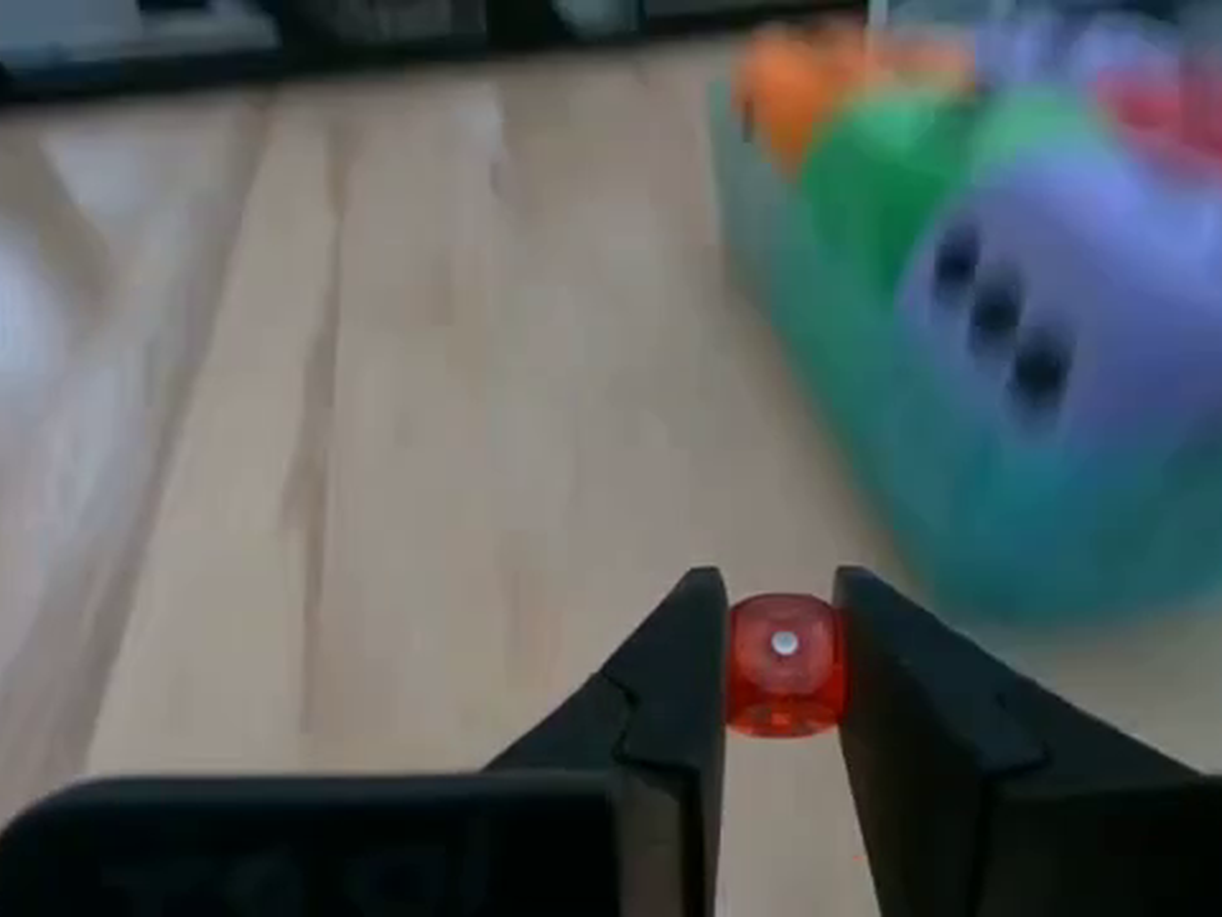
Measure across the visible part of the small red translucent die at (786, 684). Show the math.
Actual size ≈ 1.6 cm
Opposite edges: (786, 594), (786, 737)
Size in pixels = 737 − 594 = 143 px
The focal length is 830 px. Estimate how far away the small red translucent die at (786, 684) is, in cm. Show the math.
Distance = focal length × actual size / size in pixels = 830 × 1.6 / 143 = 9.3 cm
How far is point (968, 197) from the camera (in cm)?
18.1
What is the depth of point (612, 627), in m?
0.205
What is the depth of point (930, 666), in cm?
7.6
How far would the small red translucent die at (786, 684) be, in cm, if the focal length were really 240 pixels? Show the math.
Distance = focal length × actual size / size in pixels = 240 × 1.6 / 143 = 2.7 cm
